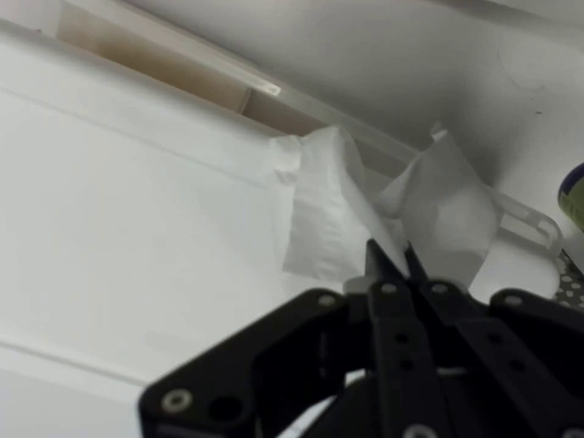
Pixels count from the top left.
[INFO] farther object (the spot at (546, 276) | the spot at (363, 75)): The spot at (363, 75).
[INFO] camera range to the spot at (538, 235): 22 cm.
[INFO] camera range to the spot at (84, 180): 22 cm.
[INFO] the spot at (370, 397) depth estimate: 9 cm.
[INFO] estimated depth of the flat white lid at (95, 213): 22 cm.
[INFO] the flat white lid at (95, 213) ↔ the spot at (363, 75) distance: 19 cm.
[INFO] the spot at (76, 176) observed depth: 21 cm.
